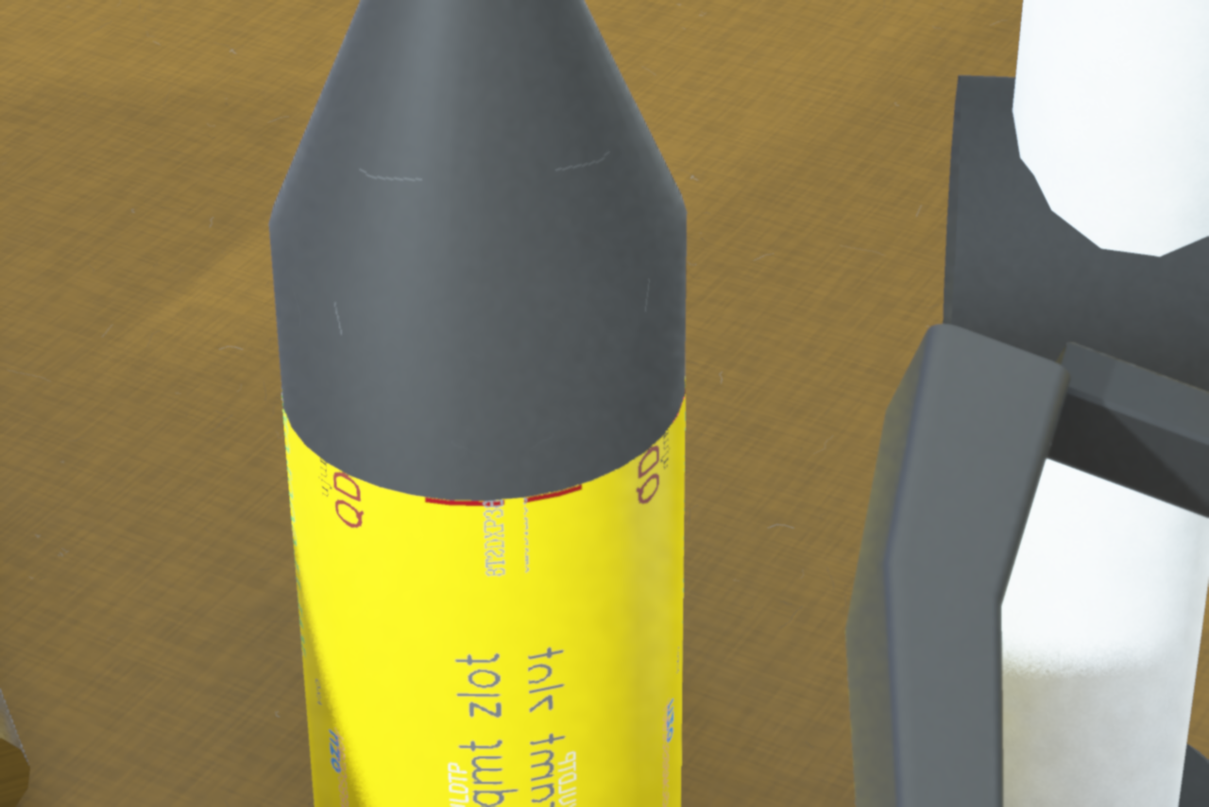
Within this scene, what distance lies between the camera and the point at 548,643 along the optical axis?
1.827ft

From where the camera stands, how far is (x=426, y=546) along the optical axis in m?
0.54

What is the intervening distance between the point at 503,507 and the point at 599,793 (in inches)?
2.95

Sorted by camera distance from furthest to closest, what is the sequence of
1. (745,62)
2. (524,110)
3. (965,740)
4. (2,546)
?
(745,62) → (2,546) → (524,110) → (965,740)

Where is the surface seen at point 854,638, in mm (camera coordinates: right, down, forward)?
(25, 24, 307)

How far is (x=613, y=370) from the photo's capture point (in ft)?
1.74

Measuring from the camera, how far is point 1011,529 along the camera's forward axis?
0.30m

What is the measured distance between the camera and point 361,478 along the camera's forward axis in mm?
541

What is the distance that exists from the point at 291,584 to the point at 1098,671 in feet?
0.81

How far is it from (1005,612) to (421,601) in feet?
0.39

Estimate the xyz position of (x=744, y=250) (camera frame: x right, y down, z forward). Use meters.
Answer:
(0.042, -0.045, 0.896)

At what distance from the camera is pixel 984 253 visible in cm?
53.4

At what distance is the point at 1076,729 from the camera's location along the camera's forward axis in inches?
23.55

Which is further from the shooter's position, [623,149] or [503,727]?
[503,727]

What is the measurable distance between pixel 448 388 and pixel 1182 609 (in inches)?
6.31

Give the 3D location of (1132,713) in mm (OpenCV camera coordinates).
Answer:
(105, 61, 597)

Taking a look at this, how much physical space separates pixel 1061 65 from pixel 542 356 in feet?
0.33

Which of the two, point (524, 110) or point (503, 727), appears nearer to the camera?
point (524, 110)

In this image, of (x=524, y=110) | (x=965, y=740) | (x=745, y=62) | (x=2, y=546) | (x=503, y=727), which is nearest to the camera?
(x=965, y=740)

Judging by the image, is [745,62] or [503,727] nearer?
[503,727]

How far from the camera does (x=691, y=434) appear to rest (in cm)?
81.7

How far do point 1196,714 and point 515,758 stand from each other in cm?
21.6

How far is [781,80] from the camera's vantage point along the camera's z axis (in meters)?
0.98
